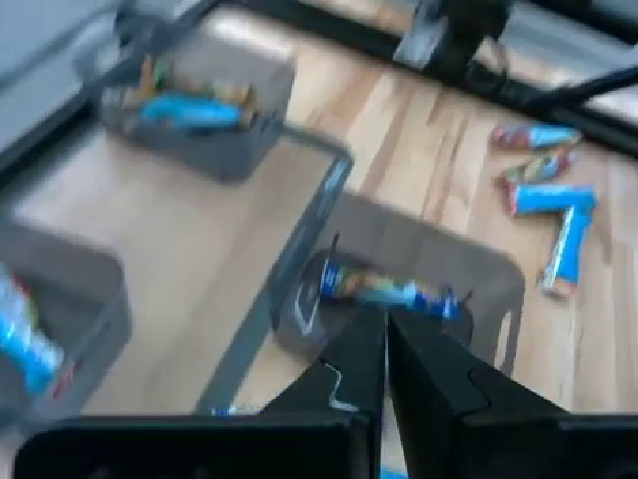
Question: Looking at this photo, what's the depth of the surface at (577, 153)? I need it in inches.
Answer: roughly 23.7 in

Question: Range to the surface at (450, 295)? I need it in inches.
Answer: roughly 16.0 in

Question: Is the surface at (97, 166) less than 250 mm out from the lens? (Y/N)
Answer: N

